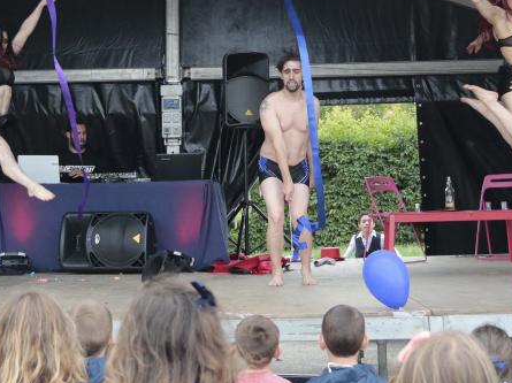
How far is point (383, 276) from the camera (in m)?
3.176
